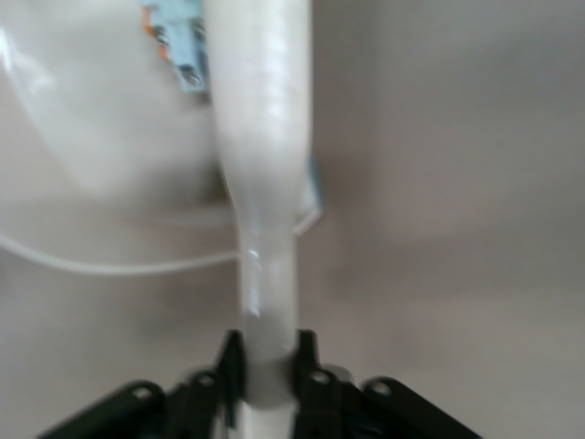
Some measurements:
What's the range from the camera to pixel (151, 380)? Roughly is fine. Its depth is about 11 inches.
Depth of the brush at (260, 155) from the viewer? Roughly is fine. 6 inches.
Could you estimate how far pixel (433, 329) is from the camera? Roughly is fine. I'd say 8 inches.
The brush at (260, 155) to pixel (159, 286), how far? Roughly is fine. Straight line: 6 inches.
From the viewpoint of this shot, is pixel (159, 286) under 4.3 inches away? no
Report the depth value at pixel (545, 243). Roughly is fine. It's roughly 7 inches from the lens.
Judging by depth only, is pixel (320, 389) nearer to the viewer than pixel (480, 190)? yes
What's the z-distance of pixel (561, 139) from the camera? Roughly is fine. 7 inches from the camera.
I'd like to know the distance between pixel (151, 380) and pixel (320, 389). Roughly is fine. Estimated: 9 inches.
